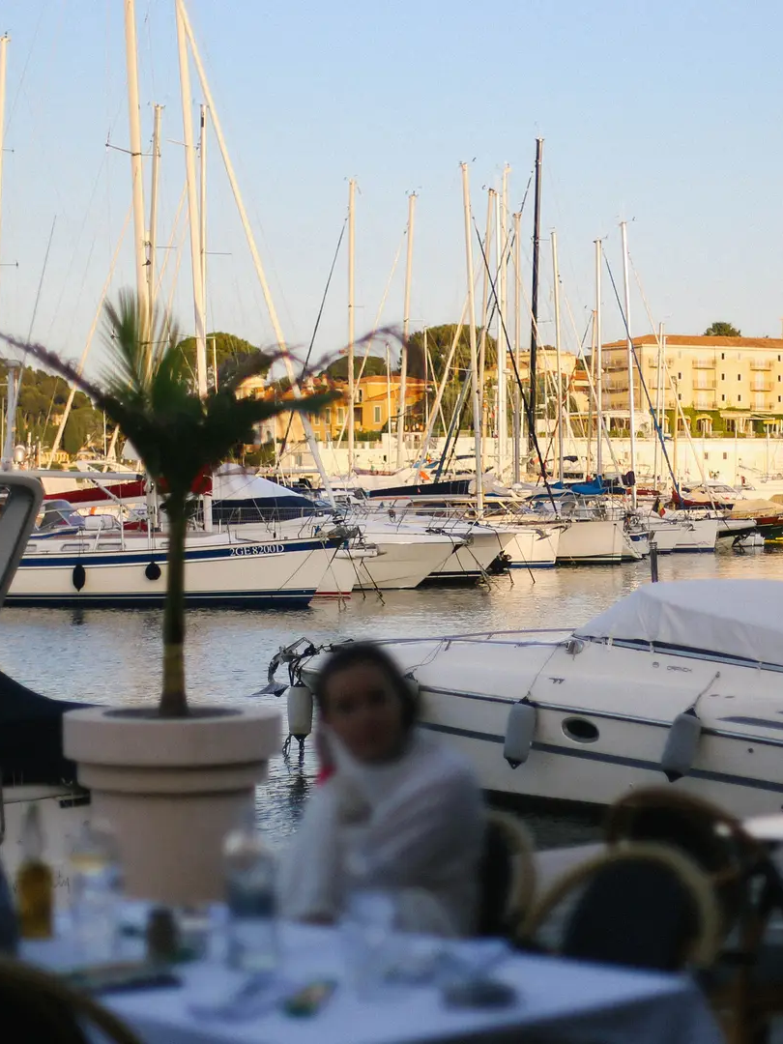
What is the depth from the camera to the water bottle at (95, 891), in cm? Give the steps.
Edge pixels: (94, 819), (94, 964)
Real size across the view ≈ 32.0 cm
Size in pixels = 964 − 819 = 145 px
Focal length ≈ 1830 px
Distance = focal length × real size ÷ size in pixels = 1830 × 32.0 ÷ 145 = 403.9 cm
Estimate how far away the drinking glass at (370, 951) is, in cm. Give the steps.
Edge pixels: (367, 892), (367, 998)
Real size across the view ≈ 21.0 cm
Size in pixels = 998 − 892 = 106 px
Distance = focal length × real size ÷ size in pixels = 1830 × 21.0 ÷ 106 = 362.5 cm
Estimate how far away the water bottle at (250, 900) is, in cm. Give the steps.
Edge pixels: (249, 825), (253, 974)
Real size across the view ≈ 31.0 cm
Size in pixels = √((253 − 249)² + (974 − 825)²) = 149 px
Distance = focal length × real size ÷ size in pixels = 1830 × 31.0 ÷ 149 = 380.7 cm
